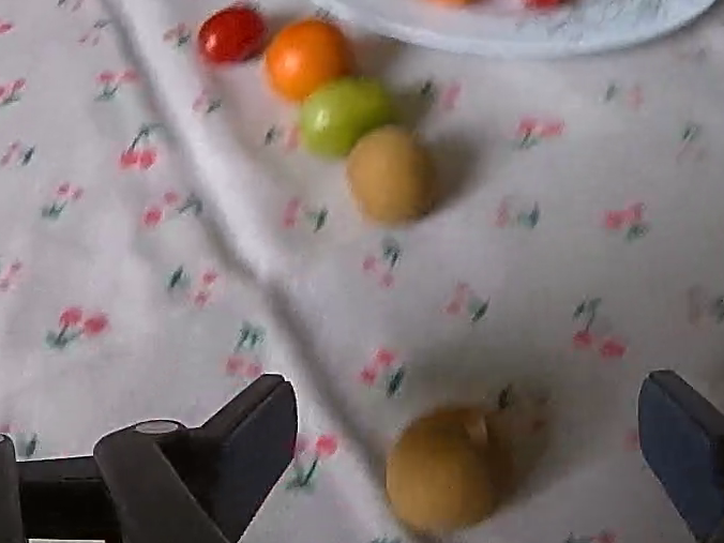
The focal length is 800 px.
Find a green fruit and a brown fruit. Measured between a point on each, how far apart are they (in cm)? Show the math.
Green fruit: at (345, 116), depth ≈ 23.1 cm
Brown fruit: at (389, 174), depth ≈ 21.7 cm
Gap in the image plane ≈ 2.3 cm
Depth gap = 23.1 − 21.7 = 1.4 cm
Total distance = √(gap in the image plane² + depth gap²) = √(2.3² + 1.4²) = 2.7 cm
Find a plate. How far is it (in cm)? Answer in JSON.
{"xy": [664, 14], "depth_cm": 28.5}
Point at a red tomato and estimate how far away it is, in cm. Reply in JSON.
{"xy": [232, 34], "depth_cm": 26.2}
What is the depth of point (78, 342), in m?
0.19
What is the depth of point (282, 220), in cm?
22.7
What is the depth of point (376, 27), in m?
0.27
